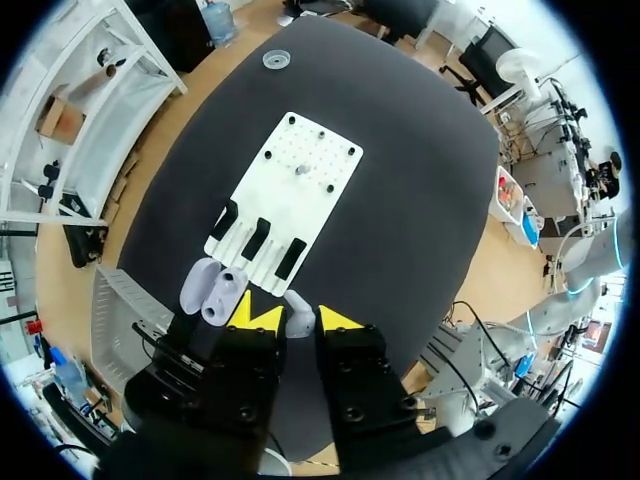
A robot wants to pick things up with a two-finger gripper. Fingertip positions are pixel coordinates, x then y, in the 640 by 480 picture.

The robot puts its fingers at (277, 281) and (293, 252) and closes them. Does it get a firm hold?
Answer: No

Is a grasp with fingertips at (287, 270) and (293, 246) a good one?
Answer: No

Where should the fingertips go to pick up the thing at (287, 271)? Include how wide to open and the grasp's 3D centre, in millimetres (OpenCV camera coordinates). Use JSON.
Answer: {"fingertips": [[279, 251], [302, 264]], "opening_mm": 42, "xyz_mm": [-27, 39, 334]}

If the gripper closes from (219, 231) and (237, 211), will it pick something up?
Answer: No

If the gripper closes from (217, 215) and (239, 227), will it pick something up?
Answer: Yes

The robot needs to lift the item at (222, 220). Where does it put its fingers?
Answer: [[218, 214], [238, 228]]

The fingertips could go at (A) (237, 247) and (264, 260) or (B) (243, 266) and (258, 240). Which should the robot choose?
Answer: A

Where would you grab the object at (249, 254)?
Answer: [[247, 233], [269, 246]]

